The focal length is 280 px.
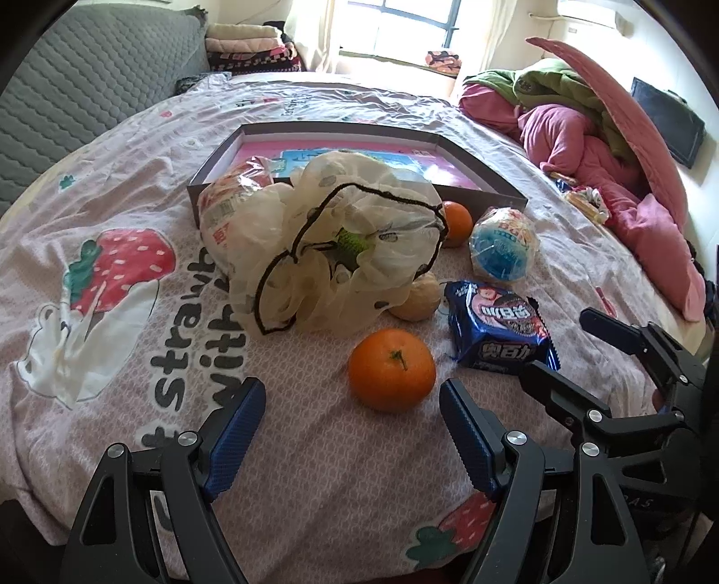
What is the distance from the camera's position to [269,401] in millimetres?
118

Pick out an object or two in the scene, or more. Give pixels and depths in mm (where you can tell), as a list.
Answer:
- bedsheet (315,449): 108 mm
- walnut (416,299): 153 mm
- crumpled mesh bag (333,243)

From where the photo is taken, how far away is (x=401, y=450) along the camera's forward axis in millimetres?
111

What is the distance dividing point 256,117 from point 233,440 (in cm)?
54.2

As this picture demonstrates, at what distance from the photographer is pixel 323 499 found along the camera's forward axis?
96 mm

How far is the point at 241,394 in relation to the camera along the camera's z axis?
0.320 ft

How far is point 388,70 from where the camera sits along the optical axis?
2031mm

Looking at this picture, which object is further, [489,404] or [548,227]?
[548,227]

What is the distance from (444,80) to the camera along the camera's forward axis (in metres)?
2.119

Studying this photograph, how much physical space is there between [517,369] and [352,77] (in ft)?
5.764

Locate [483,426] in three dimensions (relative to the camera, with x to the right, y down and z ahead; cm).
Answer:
(4.2, 3.9, 7.9)

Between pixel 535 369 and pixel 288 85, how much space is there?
0.982 metres

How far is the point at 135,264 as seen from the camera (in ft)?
0.469

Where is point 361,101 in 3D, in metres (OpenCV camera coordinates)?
(0.018, -0.560, 0.598)

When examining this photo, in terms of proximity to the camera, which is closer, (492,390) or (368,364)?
(368,364)

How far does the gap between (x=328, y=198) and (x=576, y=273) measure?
25.4 cm

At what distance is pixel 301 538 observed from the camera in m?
0.086

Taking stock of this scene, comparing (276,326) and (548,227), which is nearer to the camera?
(276,326)
